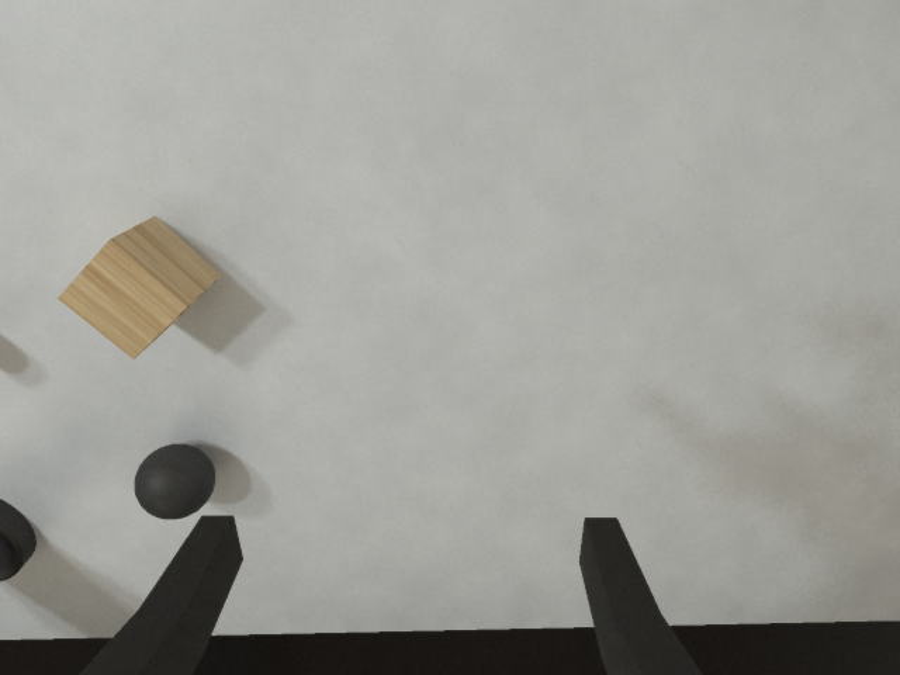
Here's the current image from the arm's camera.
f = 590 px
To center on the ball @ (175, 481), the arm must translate left.
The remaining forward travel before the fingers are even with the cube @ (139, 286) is 238 millimetres.
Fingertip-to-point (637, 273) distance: 324 millimetres.
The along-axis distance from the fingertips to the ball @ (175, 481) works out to 244 millimetres.
